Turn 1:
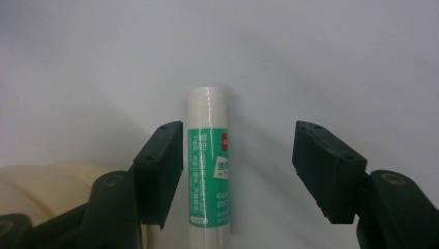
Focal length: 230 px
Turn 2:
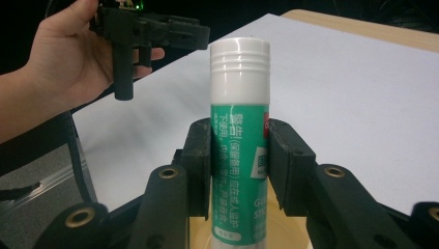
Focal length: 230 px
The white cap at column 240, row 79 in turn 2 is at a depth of 0.071 m.
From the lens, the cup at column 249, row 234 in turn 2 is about 0.077 m away.
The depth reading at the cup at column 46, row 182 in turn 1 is 0.107 m.
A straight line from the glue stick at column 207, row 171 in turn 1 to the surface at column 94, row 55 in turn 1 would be 0.127 m long.
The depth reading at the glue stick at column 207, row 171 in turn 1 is 0.128 m.
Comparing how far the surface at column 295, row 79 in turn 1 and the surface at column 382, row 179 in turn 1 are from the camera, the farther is the surface at column 295, row 79 in turn 1.
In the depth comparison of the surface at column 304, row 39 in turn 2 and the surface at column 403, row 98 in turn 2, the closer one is the surface at column 403, row 98 in turn 2.
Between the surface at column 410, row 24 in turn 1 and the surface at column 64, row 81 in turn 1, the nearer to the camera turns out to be the surface at column 410, row 24 in turn 1.
